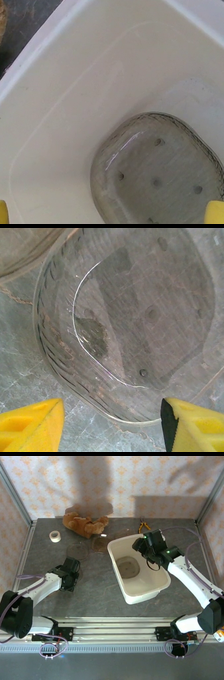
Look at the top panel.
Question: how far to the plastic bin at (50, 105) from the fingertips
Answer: 138 mm.

